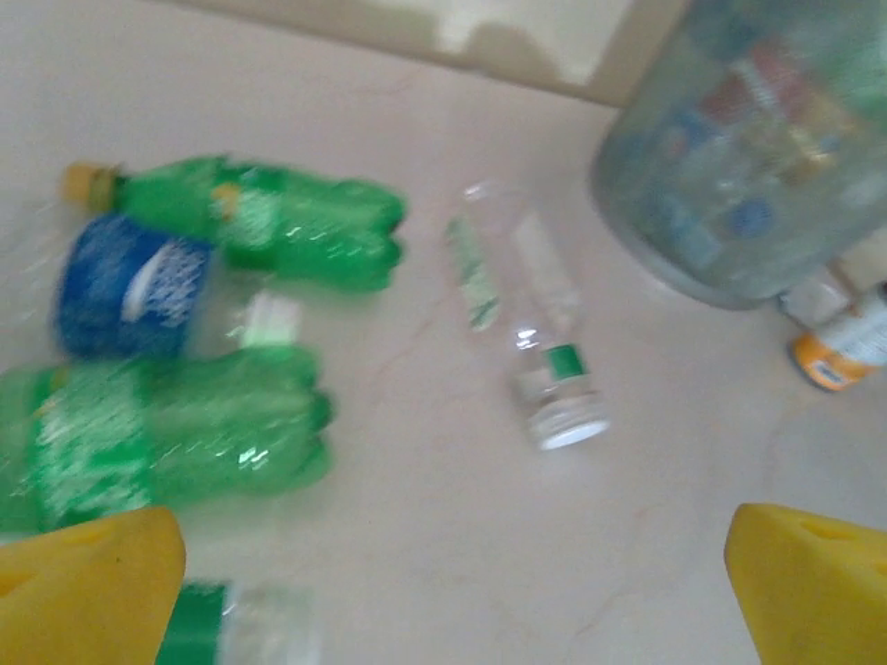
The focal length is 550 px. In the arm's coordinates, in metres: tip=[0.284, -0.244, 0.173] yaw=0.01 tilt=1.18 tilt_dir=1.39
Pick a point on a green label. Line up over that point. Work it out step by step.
Green label: at (90, 453)
Spot straight below the gripper: (306, 650)
Error right in the picture ≈ -0.081 m
Error up in the picture ≈ 0.046 m
Picture right, in the arm's axes = (cos(yaw), sin(yaw)) = (cos(0.01), sin(0.01)) = (1.000, 0.010)
Picture up, in the arm's axes = (-sin(yaw), cos(yaw)) = (-0.010, 1.000)
Move = error right × picture right + error up × picture up = -0.081 × (1.000, 0.010) + 0.046 × (-0.010, 1.000) = (-0.081, 0.045) m
Goal = tip + move = (0.284, -0.244) + (-0.081, 0.045) = (0.203, -0.199) m
Distance to move = √((-0.081)² + 0.045²) = 0.093 m
Lined up already (within 0.02 m)? 0.093 ≥ 0.02, so no
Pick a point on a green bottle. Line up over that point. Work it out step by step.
Green bottle: at (297, 225)
Spot straight below the gripper: (306, 650)
Error right in the picture ≈ -0.037 m
Error up in the picture ≈ 0.175 m
Picture right, in the arm's axes = (cos(yaw), sin(yaw)) = (cos(0.01), sin(0.01)) = (1.000, 0.010)
Picture up, in the arm's axes = (-sin(yaw), cos(yaw)) = (-0.010, 1.000)
Move = error right × picture right + error up × picture up = -0.037 × (1.000, 0.010) + 0.175 × (-0.010, 1.000) = (-0.039, 0.175) m
Goal = tip + move = (0.284, -0.244) + (-0.039, 0.175) = (0.245, -0.069) m
Distance to move = √((-0.039)² + 0.175²) = 0.179 m
Lined up already (within 0.02 m)? 0.179 ≥ 0.02, so no
